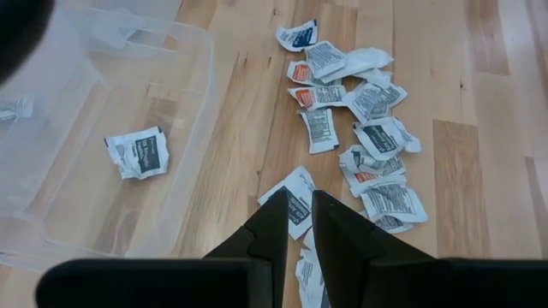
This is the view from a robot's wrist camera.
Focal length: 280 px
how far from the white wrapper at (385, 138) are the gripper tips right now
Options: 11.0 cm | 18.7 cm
18.7 cm

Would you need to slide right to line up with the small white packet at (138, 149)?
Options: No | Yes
No

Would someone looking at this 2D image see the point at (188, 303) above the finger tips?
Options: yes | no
no

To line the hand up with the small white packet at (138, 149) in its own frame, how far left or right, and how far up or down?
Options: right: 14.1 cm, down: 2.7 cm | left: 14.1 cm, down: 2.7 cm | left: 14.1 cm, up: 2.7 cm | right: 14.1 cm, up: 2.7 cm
left: 14.1 cm, down: 2.7 cm

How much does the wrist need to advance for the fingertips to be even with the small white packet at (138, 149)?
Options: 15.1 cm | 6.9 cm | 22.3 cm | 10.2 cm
15.1 cm

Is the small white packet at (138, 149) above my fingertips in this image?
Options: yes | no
yes

